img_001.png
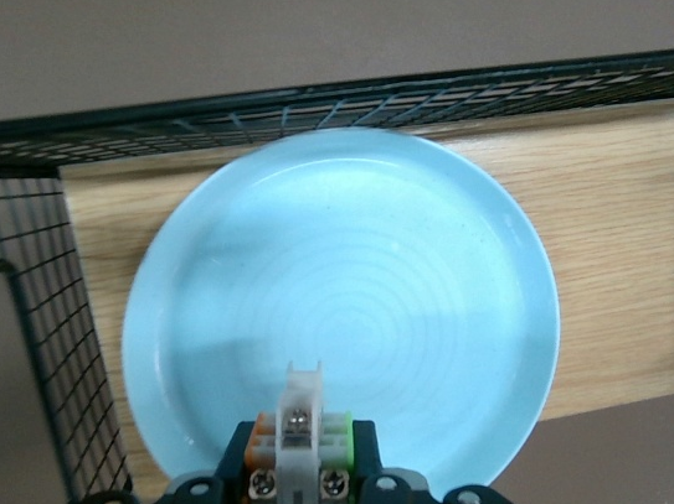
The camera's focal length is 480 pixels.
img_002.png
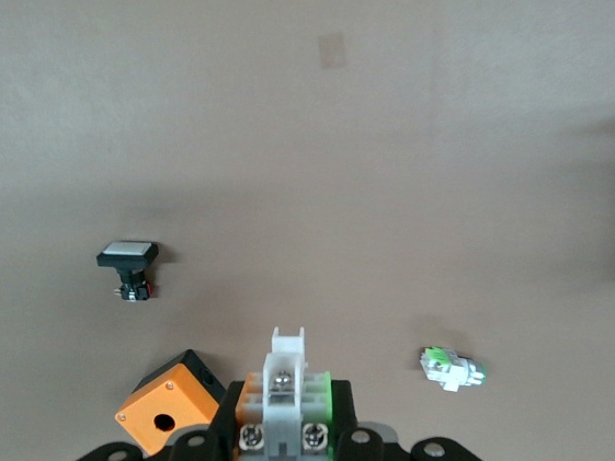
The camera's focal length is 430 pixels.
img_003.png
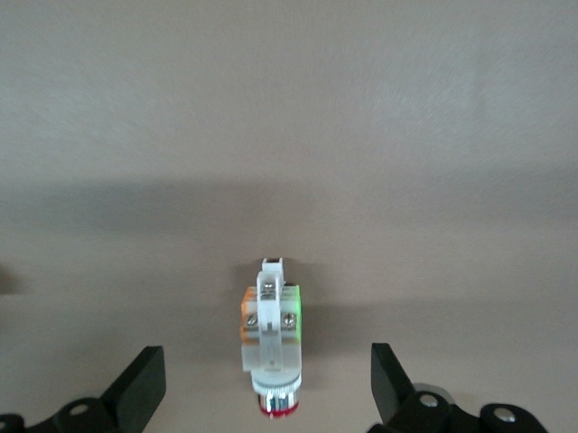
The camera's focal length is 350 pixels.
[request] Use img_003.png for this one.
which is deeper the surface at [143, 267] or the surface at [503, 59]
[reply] surface at [143, 267]
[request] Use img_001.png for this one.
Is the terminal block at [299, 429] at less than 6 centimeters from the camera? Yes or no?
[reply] No
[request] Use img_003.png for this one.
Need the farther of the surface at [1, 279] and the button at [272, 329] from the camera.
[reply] surface at [1, 279]
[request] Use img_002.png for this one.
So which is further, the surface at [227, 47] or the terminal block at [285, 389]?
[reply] surface at [227, 47]
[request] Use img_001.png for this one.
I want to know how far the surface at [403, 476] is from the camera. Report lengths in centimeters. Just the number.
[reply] 12.4
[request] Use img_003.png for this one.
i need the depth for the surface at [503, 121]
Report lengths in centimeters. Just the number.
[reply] 18.3
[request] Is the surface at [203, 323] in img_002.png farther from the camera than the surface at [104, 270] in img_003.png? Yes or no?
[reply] Yes
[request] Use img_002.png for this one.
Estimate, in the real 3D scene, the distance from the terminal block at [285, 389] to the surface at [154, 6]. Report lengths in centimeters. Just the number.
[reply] 38.9
